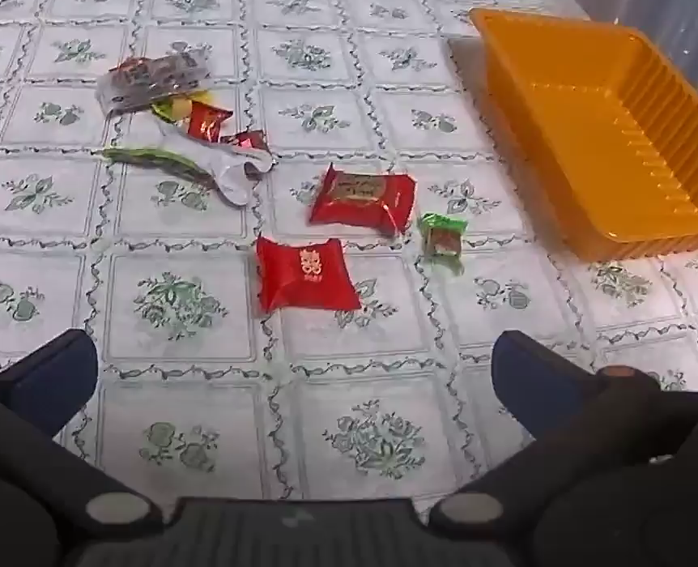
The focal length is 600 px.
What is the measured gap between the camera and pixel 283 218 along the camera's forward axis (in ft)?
1.298

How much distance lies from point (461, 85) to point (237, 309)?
1.025 feet

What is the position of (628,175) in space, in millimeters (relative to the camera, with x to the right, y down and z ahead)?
(252, -88, 496)

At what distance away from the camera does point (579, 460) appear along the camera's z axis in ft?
0.250

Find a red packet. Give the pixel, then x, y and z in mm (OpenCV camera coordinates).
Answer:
(306, 274), at (-24, -5, 341)

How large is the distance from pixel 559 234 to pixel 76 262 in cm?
33.5

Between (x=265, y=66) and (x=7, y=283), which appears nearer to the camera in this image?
(x=7, y=283)

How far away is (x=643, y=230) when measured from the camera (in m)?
0.359

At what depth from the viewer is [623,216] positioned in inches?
18.13

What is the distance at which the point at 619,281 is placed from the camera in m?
0.413

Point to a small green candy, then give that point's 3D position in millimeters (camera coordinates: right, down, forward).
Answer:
[442,234], at (61, -31, 395)

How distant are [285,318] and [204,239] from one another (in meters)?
0.075

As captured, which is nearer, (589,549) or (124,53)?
(589,549)

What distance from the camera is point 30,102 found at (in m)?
0.417

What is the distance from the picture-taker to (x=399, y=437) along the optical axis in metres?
0.319

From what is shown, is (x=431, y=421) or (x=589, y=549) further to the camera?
(x=431, y=421)

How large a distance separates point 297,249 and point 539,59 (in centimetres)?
34.4

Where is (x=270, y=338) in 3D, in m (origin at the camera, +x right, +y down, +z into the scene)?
(-0.044, 0.032, 0.341)

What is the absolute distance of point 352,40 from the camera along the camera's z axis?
0.540m
